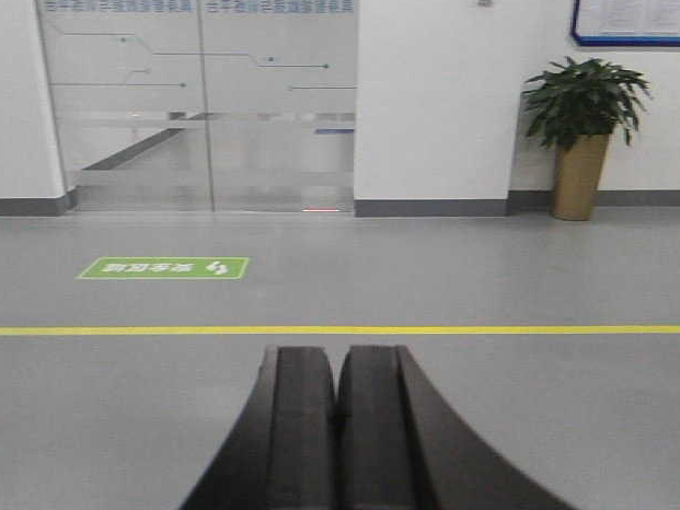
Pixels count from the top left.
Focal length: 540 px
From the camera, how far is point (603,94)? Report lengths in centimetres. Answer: Looks like 284 centimetres.
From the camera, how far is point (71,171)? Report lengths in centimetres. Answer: Looks like 321 centimetres.
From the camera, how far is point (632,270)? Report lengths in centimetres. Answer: Looks like 247 centimetres.
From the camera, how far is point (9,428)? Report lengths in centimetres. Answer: Looks like 147 centimetres.
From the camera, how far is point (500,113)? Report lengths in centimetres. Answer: Looks like 305 centimetres.
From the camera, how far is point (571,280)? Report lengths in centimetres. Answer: Looks like 238 centimetres.
